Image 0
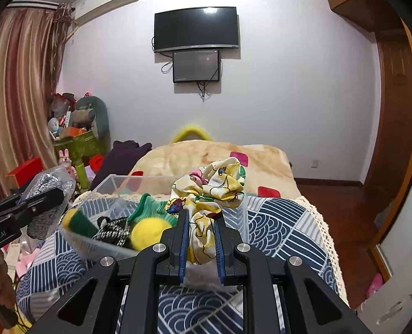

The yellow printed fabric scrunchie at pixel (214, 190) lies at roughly 13.3 cm from the camera.
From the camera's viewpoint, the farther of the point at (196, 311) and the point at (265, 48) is the point at (265, 48).
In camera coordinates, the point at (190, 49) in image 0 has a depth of 118.6 cm.
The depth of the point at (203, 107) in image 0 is 144.6 cm.
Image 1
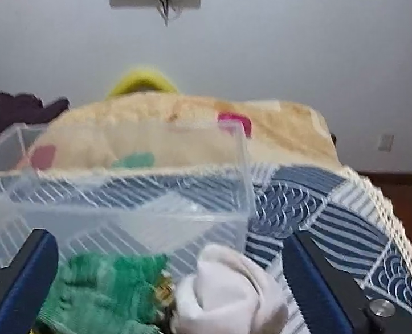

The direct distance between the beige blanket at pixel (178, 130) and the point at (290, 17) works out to 135.0 cm.
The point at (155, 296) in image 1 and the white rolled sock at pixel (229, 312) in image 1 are 4.6 cm apart.
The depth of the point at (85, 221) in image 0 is 18.8 cm.
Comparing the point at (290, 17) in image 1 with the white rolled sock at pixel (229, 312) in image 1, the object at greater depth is the point at (290, 17) in image 1.
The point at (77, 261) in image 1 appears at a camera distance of 19.8 cm.
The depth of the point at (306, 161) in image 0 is 153.9 cm.
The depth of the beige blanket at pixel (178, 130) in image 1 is 35.6 cm.
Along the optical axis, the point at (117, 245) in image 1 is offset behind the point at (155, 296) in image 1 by 4.3 cm.
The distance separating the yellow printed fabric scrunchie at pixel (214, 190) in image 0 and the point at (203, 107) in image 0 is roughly 142.3 cm.
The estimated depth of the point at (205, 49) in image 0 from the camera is 117.7 cm.
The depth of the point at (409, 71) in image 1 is 155.9 cm.
